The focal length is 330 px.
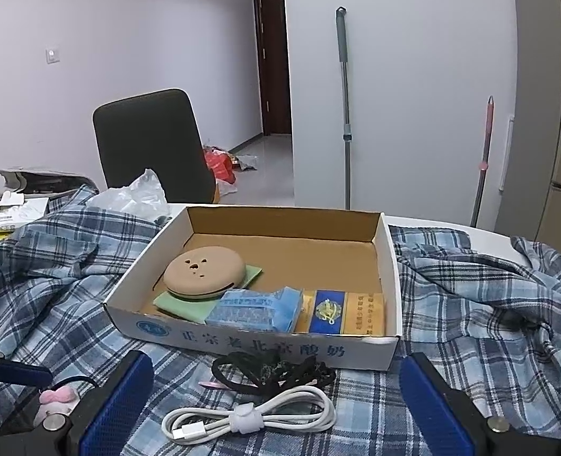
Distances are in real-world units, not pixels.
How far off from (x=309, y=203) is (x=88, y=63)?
160.5 centimetres

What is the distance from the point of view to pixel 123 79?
6.232 feet

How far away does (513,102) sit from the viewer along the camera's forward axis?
100.2 centimetres

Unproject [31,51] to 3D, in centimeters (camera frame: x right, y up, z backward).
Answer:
(-130.5, 99.7, -116.6)

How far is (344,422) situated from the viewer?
189 millimetres

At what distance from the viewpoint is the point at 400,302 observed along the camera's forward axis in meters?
0.232

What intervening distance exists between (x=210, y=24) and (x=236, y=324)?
3.334 metres

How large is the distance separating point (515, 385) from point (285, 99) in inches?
162.98

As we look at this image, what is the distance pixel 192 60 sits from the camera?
8.523 ft

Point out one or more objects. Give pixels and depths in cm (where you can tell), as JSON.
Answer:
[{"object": "black tangled cord", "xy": [274, 368]}, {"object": "dark chair", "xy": [148, 143], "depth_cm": 102.4}, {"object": "white cable", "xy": [248, 421]}, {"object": "plush", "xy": [58, 397], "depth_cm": 17.2}]

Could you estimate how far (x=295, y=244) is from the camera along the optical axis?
37.9 centimetres

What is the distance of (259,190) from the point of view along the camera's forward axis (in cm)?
261.1

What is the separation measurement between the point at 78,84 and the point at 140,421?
2.031 metres

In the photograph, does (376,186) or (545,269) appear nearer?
(545,269)

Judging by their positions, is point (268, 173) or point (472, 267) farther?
point (268, 173)

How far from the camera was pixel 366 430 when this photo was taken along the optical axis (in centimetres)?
18.1

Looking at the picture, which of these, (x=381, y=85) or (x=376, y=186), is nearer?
(x=381, y=85)

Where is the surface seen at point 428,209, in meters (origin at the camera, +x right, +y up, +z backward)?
(0.656, 0.094, -1.344)
